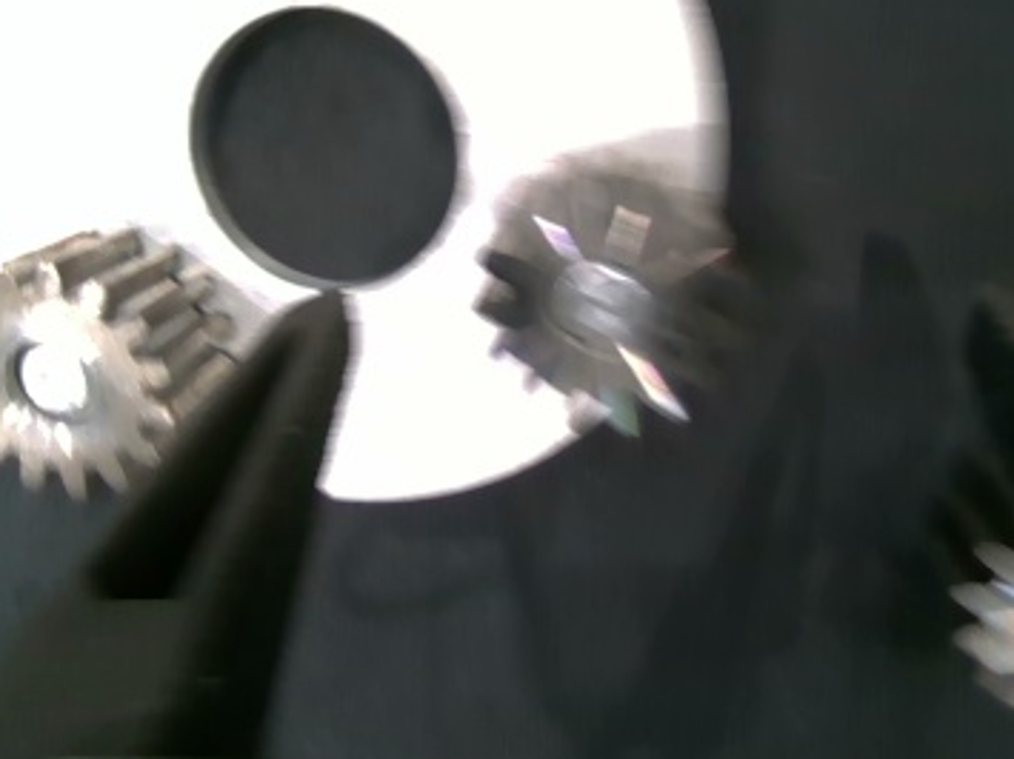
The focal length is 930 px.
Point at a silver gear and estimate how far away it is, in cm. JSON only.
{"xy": [78, 338], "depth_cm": 14.4}
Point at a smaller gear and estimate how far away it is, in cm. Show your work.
Pixel: (604, 252)
Edge pixels: (497, 234), (713, 353)
Size in pixels = sqrt((713 - 497)^2 + (353 - 234)^2) = 247 px
Physical size ≈ 4.1 cm
Depth = focal length * physical size / size in pixels = 930 * 4.1 / 247 = 15.4 cm
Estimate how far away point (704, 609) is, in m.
0.198
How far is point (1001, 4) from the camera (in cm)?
15.5
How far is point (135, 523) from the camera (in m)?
0.083
